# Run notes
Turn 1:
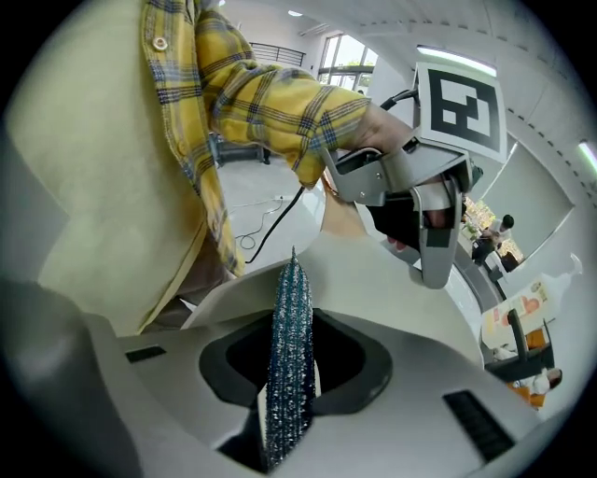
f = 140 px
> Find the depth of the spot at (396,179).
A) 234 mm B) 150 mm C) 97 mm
C) 97 mm
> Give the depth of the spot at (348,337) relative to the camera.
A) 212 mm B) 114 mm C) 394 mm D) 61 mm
D) 61 mm
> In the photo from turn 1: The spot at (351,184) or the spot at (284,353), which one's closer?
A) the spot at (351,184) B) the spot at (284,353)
B) the spot at (284,353)
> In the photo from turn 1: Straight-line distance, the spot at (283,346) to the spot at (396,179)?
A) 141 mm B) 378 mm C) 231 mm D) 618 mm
A) 141 mm
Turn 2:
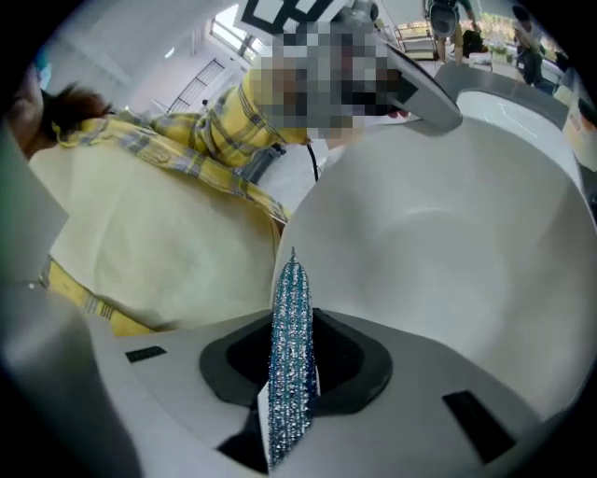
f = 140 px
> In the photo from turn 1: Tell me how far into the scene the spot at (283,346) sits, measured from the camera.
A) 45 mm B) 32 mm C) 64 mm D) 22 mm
C) 64 mm
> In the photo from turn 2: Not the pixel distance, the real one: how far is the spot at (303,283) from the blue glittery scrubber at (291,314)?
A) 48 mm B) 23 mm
B) 23 mm
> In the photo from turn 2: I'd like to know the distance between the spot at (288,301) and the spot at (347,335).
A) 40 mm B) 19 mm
A) 40 mm
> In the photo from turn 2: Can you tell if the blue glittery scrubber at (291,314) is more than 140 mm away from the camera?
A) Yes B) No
B) No
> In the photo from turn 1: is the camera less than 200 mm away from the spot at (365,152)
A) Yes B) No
A) Yes
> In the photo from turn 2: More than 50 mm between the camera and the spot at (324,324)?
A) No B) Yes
B) Yes
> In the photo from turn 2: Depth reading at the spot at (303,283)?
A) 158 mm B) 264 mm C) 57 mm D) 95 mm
D) 95 mm
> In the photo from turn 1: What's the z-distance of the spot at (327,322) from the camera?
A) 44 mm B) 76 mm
B) 76 mm
